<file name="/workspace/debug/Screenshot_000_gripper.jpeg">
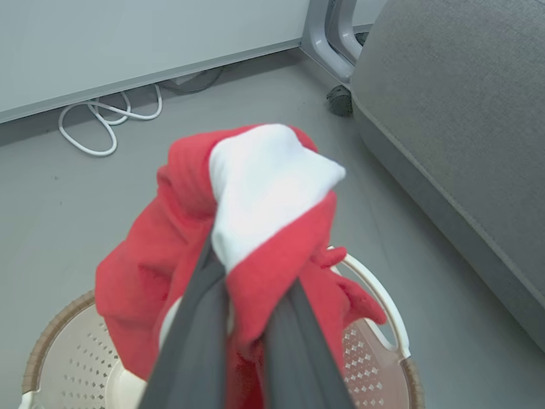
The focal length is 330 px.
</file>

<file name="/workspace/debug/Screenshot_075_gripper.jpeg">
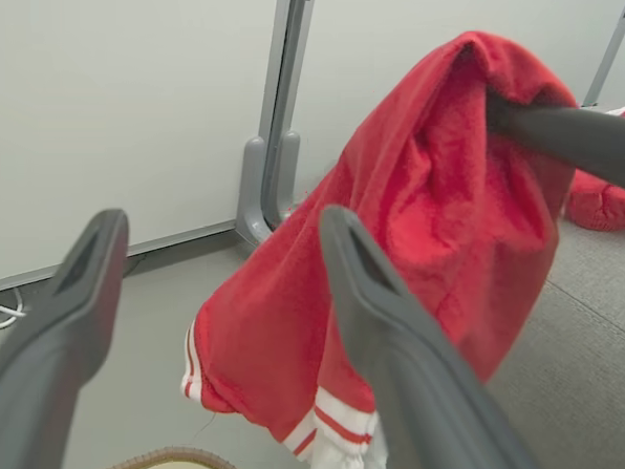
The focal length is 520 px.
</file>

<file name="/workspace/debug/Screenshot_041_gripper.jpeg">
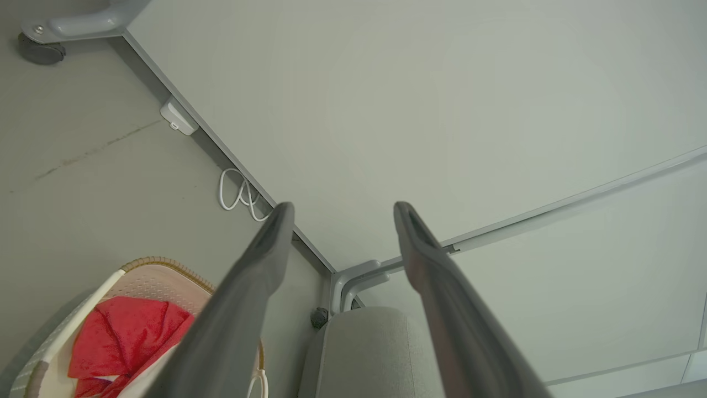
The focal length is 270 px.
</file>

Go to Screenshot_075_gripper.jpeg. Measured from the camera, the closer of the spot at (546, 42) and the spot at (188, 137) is the spot at (188, 137).
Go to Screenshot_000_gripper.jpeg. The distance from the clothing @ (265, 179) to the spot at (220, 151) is 0.016 m.
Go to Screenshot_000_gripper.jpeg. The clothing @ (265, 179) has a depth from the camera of 0.084 m.
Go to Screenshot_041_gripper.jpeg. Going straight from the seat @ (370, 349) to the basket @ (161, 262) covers 0.476 m.
